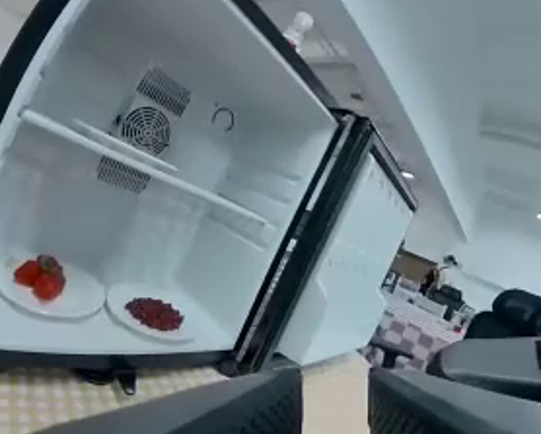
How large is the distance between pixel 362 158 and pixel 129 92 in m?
0.390

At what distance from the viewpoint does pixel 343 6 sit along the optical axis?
1.358 m

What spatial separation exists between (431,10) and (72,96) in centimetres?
251.3

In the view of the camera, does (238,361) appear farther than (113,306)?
Yes

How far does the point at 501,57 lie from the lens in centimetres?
233.4

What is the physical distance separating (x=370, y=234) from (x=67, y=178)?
56.5 cm

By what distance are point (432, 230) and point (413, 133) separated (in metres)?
3.226

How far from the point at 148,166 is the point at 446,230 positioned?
5637 mm

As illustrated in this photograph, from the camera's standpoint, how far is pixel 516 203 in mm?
4259

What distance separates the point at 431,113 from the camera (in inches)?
92.80

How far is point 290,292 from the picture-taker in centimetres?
46.0

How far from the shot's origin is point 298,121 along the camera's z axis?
1.625 feet

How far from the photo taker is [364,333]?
2.182ft

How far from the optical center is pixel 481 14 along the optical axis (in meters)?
2.065

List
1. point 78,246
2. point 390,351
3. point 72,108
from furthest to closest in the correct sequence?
point 390,351 > point 78,246 > point 72,108

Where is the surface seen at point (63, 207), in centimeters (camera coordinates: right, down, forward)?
(-32.6, -1.7, 43.4)

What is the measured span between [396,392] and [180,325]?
0.432m

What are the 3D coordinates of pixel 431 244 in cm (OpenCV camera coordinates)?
(296.3, 50.7, 492.0)

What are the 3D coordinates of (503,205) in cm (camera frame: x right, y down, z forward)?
(430.8, -25.2, 444.2)

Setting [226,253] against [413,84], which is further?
[413,84]

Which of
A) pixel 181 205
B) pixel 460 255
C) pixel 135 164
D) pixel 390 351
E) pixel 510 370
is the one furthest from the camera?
pixel 460 255

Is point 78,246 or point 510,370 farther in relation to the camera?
point 78,246

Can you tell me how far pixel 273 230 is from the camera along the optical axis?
48.1cm
